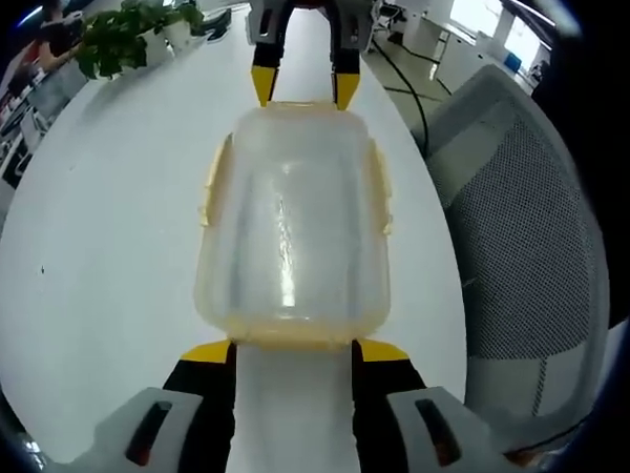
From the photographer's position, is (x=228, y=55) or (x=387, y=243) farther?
(x=228, y=55)

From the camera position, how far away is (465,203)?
0.773ft

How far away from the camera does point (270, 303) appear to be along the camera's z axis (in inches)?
6.34

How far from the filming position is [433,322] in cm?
18.0

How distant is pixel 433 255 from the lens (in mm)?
206

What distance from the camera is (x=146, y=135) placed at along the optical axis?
0.811ft

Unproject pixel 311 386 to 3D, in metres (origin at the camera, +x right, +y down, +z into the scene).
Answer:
(-0.002, 0.123, 0.153)

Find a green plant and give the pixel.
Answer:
[131,31]

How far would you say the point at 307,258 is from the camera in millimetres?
180

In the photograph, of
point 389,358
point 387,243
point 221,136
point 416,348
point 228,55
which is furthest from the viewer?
point 228,55

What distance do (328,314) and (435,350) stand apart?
11.6 centimetres

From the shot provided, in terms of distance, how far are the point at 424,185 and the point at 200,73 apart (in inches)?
18.54

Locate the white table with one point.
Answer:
(112, 256)

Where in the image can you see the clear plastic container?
[290, 230]

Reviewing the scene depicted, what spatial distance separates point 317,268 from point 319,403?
0.383 ft

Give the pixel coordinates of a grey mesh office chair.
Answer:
(522, 225)

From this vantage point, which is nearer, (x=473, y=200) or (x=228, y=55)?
(x=473, y=200)

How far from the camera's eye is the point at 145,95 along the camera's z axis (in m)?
0.298

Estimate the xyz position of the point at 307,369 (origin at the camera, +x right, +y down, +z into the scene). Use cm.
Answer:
(-0.5, 10.8, 15.8)

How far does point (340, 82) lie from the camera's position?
0.157 meters

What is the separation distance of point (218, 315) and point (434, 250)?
21.5cm
